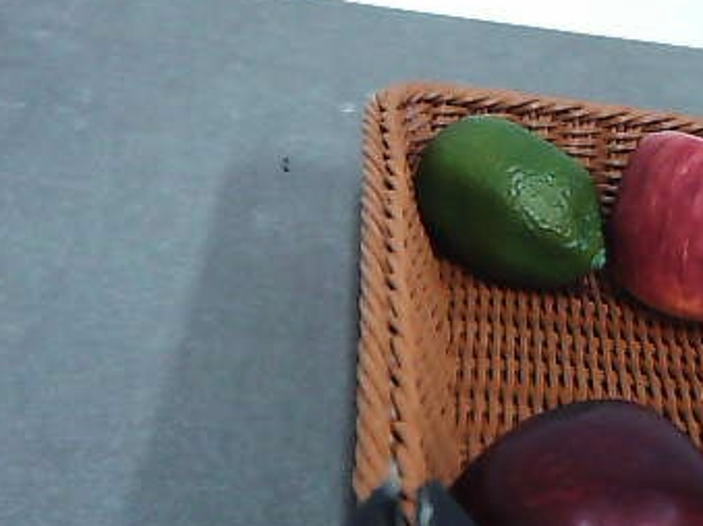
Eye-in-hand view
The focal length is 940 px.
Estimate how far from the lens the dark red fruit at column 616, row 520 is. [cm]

Roughly 19.5 centimeters

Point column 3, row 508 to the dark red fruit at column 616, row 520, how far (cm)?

Roughly 17.0 centimeters

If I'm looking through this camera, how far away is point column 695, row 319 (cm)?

Roughly 34.8 centimeters

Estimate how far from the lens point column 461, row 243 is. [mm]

Roughly 367 millimeters

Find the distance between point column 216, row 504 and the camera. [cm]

Roughly 27.9 centimeters

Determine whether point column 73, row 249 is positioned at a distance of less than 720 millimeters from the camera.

Yes

